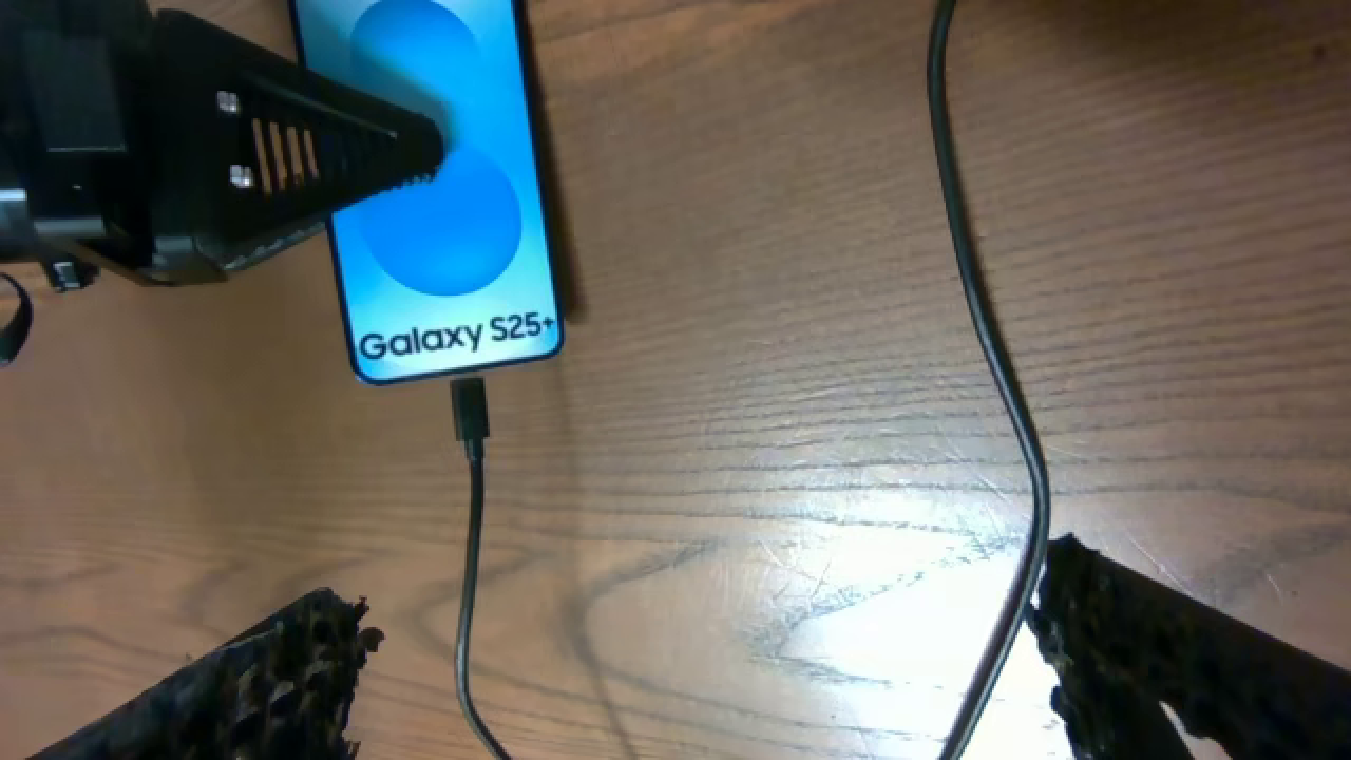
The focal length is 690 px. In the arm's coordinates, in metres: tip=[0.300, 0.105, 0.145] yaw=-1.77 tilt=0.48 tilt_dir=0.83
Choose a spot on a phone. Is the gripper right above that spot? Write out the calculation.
Phone: pixel (444, 262)
Spot straight below the gripper: (858, 403)
Offset right in the picture ≈ -0.139 m
Offset up in the picture ≈ 0.046 m
Picture right, in the arm's axes = (cos(yaw), sin(yaw)) = (cos(-1.77), sin(-1.77)) = (-0.198, -0.980)
Picture up, in the arm's axes = (-sin(yaw), cos(yaw)) = (0.980, -0.198)
Move = offset right * picture right + offset up * picture up = -0.139 * (-0.198, -0.980) + 0.046 * (0.980, -0.198) = (0.073, 0.127) m
Goal = tip + move = (0.300, 0.105) + (0.073, 0.127) = (0.373, 0.232) m
Distance to move = sqrt(0.073^2 + 0.127^2) = 0.146 m
Lined up (within 0.02 m)? 0.146 >= 0.02, so no
